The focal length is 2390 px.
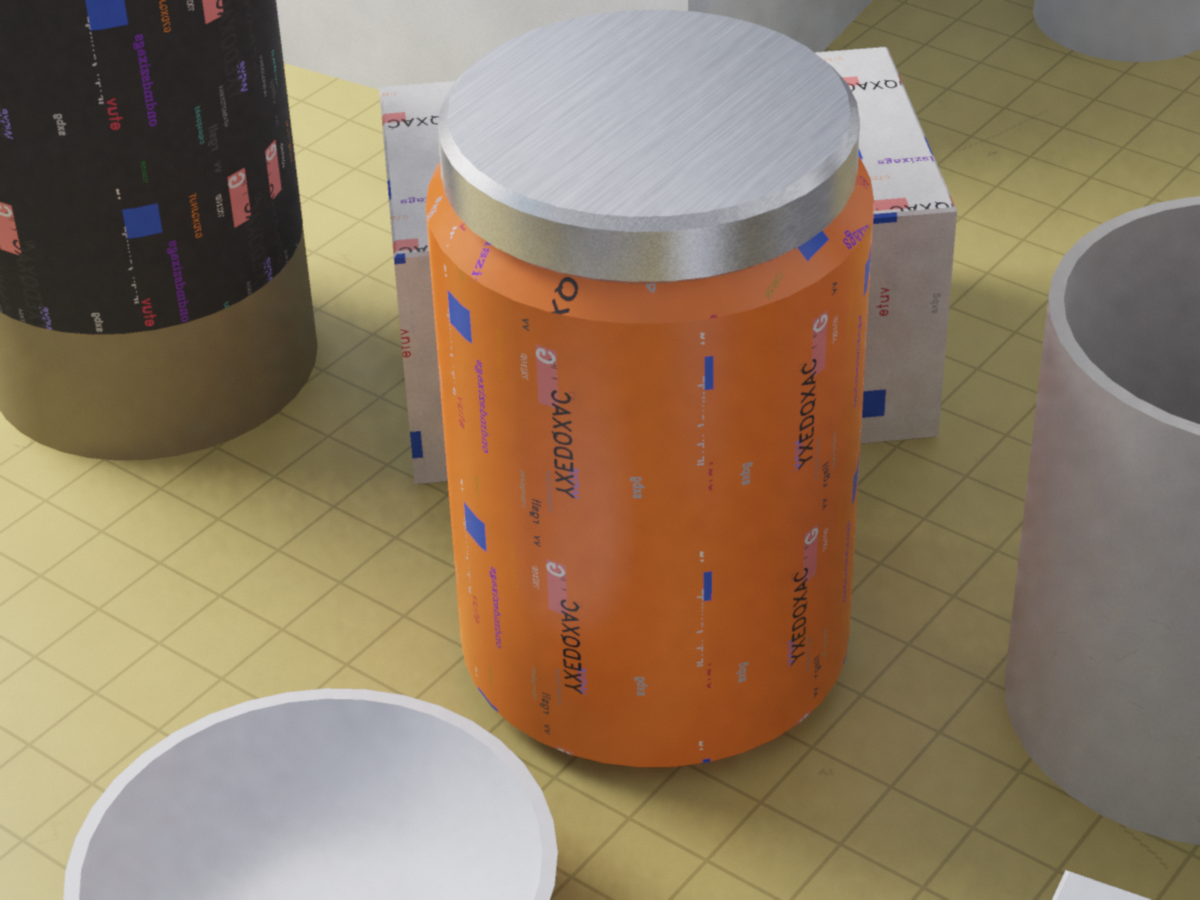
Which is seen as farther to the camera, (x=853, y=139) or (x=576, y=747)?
(x=576, y=747)

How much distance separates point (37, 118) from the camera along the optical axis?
55.1cm

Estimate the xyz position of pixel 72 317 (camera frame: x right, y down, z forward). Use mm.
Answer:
(-130, -33, 586)

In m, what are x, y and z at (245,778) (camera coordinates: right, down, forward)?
(-0.075, 0.070, 0.506)

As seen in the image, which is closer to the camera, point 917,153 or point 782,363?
point 782,363

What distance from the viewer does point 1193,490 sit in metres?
0.449

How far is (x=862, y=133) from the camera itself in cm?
59.6

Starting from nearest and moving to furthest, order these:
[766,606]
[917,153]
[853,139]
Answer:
[853,139]
[766,606]
[917,153]

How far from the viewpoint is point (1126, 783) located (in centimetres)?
50.1

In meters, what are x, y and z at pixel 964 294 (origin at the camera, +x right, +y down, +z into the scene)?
(0.101, -0.043, 0.662)

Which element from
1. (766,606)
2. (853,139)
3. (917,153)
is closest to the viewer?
(853,139)

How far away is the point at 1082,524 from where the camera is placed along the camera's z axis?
47.4 centimetres

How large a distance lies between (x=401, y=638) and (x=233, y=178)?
11.9 centimetres

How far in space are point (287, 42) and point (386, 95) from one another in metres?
0.161

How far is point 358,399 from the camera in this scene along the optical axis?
631 millimetres

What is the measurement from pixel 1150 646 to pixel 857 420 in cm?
7.5

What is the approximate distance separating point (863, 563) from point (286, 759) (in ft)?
0.498

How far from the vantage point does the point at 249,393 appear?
61.5 cm

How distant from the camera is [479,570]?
508mm

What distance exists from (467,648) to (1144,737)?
0.491 ft

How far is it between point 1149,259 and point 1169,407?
4.3cm

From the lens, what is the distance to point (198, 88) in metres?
0.558

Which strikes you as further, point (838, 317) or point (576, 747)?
point (576, 747)
